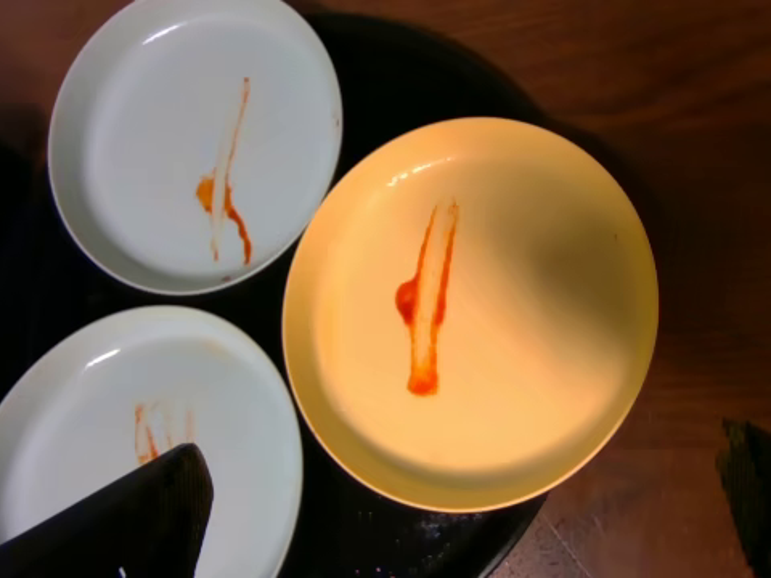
claw alignment to the yellow plate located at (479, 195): 0.5 inches to the right, then 0.1 inches up
